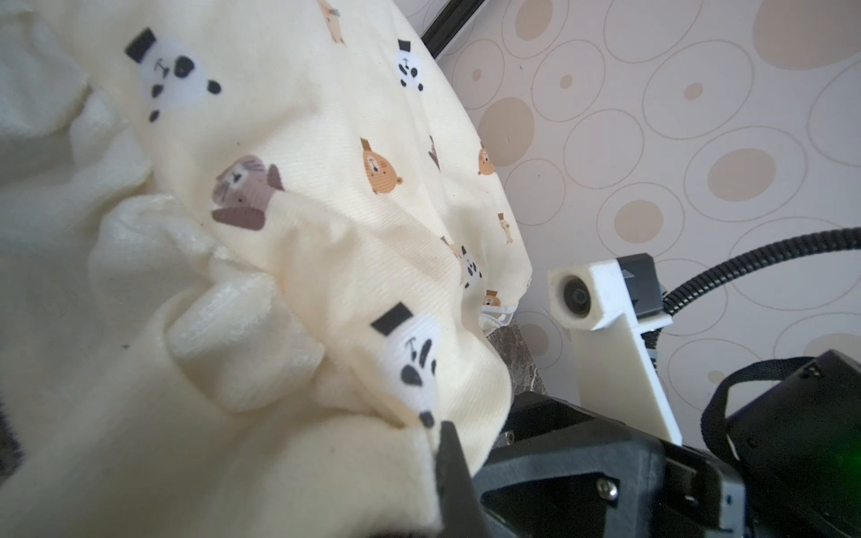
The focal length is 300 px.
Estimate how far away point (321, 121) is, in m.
0.128
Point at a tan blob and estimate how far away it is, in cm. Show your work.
Position in the image: (742, 172)
Edges: (730, 152), (753, 197)
Apparent span = √((753 - 730)² + (197 - 152)²) = 51 px
Physical span ≈ 5.9 cm
Distance from the camera = focal length · physical span / apparent span = 300 · 5.9 / 51 = 34.7 cm
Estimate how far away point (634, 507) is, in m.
0.107
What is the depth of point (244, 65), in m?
0.128
